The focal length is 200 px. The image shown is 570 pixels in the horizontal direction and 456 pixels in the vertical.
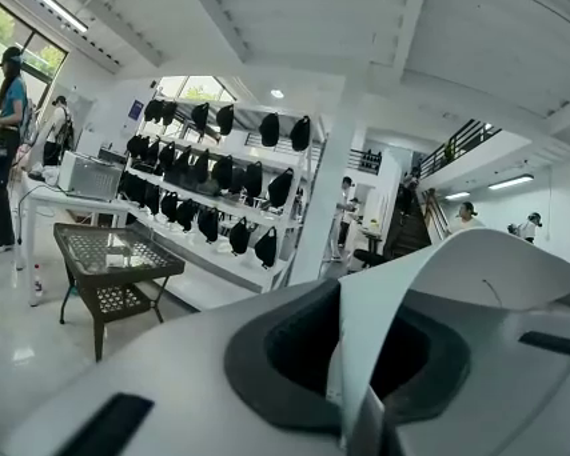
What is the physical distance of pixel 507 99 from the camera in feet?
3.340

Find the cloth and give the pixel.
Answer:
(465, 274)

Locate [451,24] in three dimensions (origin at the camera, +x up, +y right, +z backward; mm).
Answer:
(1520, 1198, -688)

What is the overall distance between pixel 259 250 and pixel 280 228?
20.1cm

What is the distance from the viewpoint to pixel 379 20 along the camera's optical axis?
3.253 feet

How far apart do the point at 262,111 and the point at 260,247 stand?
1.035 m

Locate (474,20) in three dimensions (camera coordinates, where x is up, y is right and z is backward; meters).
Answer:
(1.472, 1.307, -0.542)

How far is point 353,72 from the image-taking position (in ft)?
5.289

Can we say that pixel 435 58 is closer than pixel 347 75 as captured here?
Yes

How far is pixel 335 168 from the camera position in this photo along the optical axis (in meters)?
1.751

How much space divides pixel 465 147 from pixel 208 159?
5.248 metres

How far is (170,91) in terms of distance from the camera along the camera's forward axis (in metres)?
4.612

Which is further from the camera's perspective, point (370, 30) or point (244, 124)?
point (244, 124)

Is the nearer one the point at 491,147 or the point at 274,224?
the point at 274,224

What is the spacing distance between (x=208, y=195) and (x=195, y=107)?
0.815 m

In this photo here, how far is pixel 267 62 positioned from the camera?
6.324 feet

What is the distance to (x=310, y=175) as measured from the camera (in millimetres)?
1634

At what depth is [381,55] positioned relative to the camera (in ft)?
4.545
